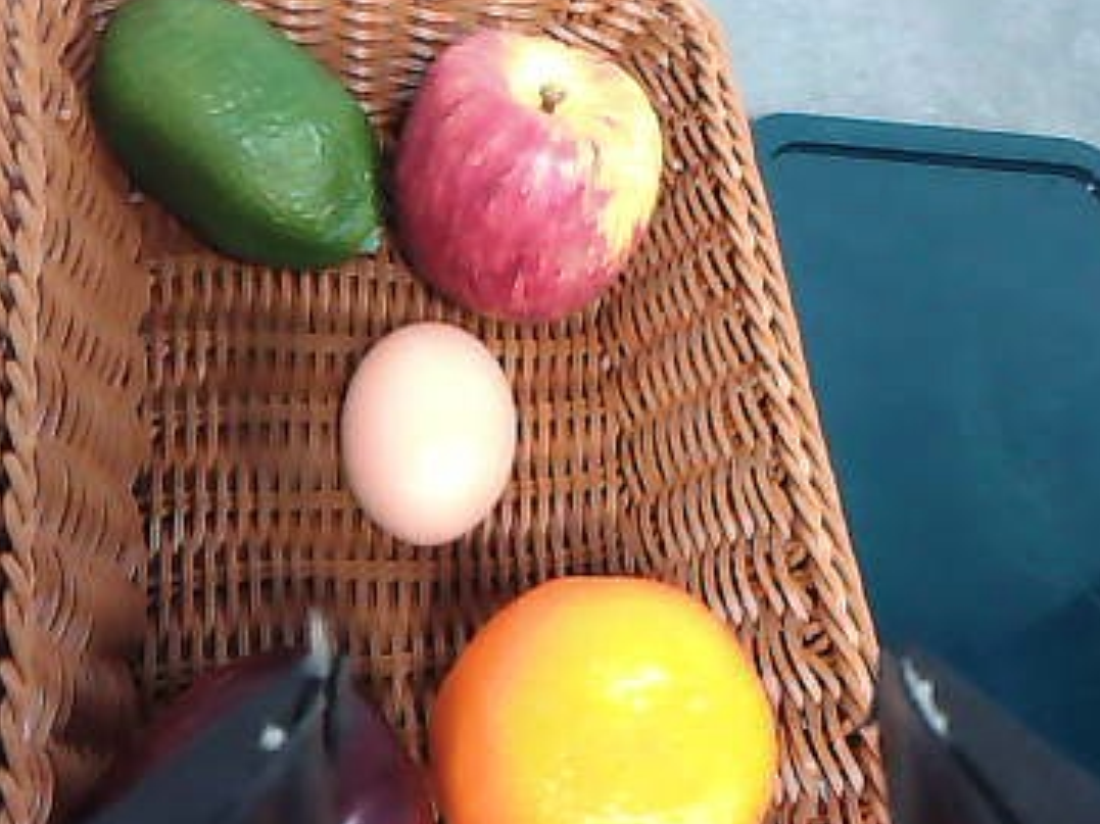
Would the egg go between two walls 7cm apart? Yes or no?
Answer:
yes
Can the hand, opened 20cm, get around the red apple located at (x=528, y=160)? Yes or no?
Answer:
yes
Depth to the orange, please. Measure in cm.
Answer:
29cm.
What is the true 3D distance from the red apple located at (x=528, y=160) to the orange located at (x=602, y=727) (cm)?
Answer:
Around 14cm.
